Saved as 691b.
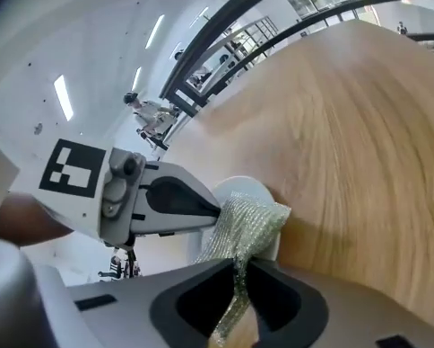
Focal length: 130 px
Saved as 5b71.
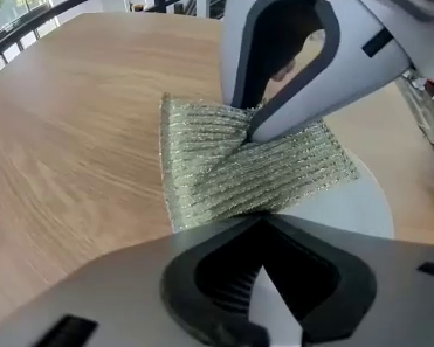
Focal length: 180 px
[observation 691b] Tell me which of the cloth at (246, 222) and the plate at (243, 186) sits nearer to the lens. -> cloth
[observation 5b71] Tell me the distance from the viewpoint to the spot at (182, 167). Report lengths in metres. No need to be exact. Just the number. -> 0.10
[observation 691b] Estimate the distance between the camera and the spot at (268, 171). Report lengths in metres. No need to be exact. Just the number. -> 0.15
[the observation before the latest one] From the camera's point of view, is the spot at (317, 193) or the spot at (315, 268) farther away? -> spot at (317, 193)
